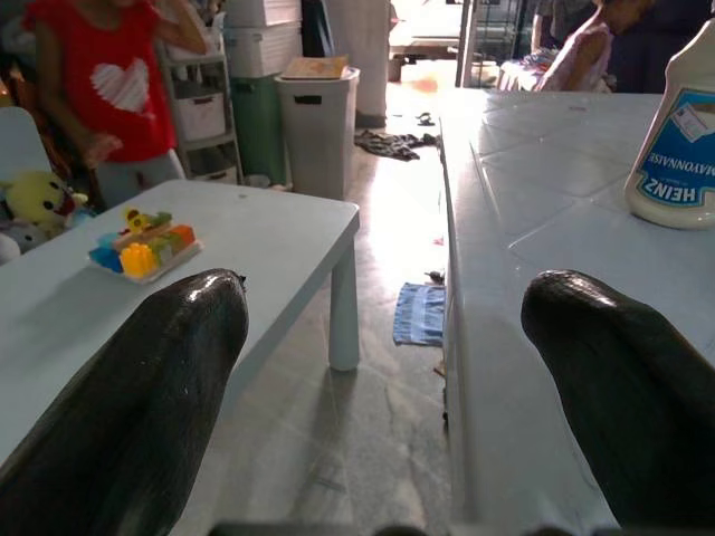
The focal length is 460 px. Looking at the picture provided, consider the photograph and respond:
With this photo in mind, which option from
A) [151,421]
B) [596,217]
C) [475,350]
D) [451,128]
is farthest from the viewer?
[451,128]

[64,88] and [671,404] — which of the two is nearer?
[671,404]

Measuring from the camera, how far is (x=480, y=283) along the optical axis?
228mm

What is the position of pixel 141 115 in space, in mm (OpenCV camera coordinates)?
(-503, -354, 1040)

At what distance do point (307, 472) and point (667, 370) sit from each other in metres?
0.947

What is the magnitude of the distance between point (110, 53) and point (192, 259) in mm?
553

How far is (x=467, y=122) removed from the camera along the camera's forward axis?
536 mm

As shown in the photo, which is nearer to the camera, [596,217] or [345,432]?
[596,217]

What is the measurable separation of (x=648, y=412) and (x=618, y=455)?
1.1cm

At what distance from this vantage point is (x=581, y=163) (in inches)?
16.01

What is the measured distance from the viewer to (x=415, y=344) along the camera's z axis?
124.4cm

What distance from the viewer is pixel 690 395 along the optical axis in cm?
6.2

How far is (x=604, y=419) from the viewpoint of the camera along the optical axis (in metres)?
0.075

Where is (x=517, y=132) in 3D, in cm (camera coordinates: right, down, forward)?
(17.3, -15.2, 50.2)

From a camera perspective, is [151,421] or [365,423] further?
[365,423]

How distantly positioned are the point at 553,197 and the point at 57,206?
1053mm

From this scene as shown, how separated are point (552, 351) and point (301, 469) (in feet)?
3.039

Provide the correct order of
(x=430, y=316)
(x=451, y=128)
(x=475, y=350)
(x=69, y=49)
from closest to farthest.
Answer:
(x=475, y=350)
(x=451, y=128)
(x=69, y=49)
(x=430, y=316)

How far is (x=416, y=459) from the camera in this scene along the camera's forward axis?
95.1 cm

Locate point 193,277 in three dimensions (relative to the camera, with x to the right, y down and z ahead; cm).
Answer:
(-3.3, 0.2, 8.9)

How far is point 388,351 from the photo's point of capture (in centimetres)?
121.7

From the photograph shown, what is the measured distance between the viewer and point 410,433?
1.002 m

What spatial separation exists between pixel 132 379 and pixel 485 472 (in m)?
0.114
